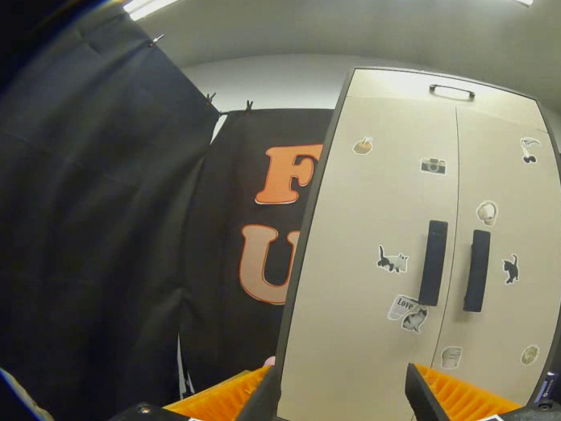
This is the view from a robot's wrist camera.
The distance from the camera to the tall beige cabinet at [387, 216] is 41 centimetres.
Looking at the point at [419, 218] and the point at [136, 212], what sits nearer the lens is the point at [419, 218].
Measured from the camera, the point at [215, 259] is 102 centimetres away.
